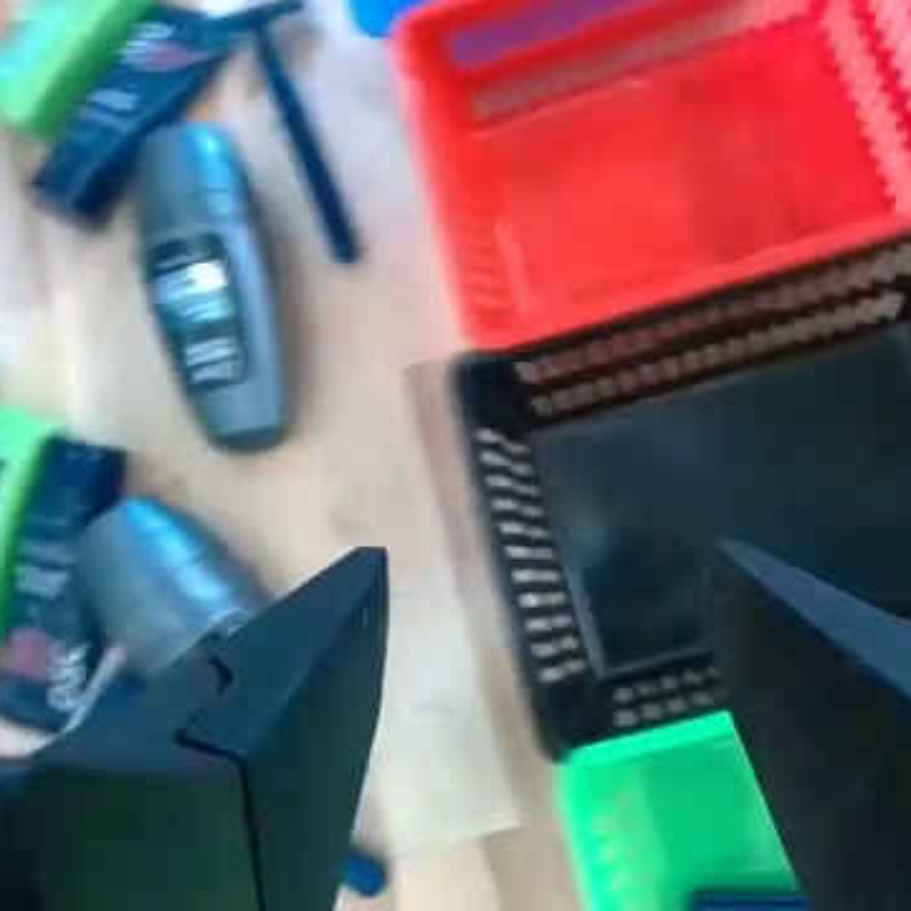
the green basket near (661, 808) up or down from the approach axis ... down
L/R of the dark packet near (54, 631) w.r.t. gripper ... left
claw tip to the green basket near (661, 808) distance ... 0.17m
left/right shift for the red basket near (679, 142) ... right by 0.06m
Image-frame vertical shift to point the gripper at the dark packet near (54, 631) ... down
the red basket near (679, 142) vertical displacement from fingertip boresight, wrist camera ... up by 0.06m
